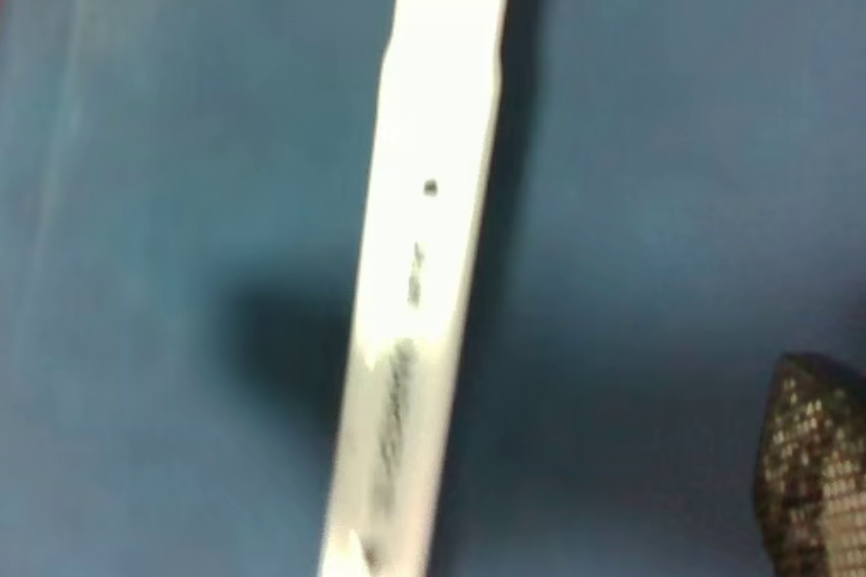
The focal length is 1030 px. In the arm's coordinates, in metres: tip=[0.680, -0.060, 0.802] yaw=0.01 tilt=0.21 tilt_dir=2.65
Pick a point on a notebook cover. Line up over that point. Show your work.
Notebook cover: at (183, 105)
Spot straight below the gripper: (384, 331)
Error right in the image: about -0.034 m
Error up in the image: about 0.029 m
Image right, in the arm's axes = (cos(yaw), sin(yaw)) = (cos(0.01), sin(0.01)) = (1.000, 0.010)
Image up, in the arm's axes = (-sin(yaw), cos(yaw)) = (-0.010, 1.000)
Move = error right * image right + error up * image up = -0.034 * (1.000, 0.010) + 0.029 * (-0.010, 1.000) = (-0.034, 0.029) m
New position = tip + move = (0.680, -0.060) + (-0.034, 0.029) = (0.646, -0.031) m
Distance to move = sqrt((-0.034)^2 + 0.029^2) = 0.045 m
Already lined up (within 0.02 m)? 0.045 >= 0.02, so no
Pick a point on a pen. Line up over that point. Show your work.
Pen: at (437, 208)
Spot straight below the gripper: (384, 331)
Error right in the image: about 0.006 m
Error up in the image: about 0.020 m
Image right, in the arm's axes = (cos(yaw), sin(yaw)) = (cos(0.01), sin(0.01)) = (1.000, 0.010)
Image up, in the arm's axes = (-sin(yaw), cos(yaw)) = (-0.010, 1.000)
Move = error right * image right + error up * image up = 0.006 * (1.000, 0.010) + 0.020 * (-0.010, 1.000) = (0.006, 0.020) m
New position = tip + move = (0.680, -0.060) + (0.006, 0.020) = (0.686, -0.040) m
Distance to move = sqrt(0.006^2 + 0.020^2) = 0.021 m
Already lined up (within 0.02 m)? 0.021 >= 0.02, so no
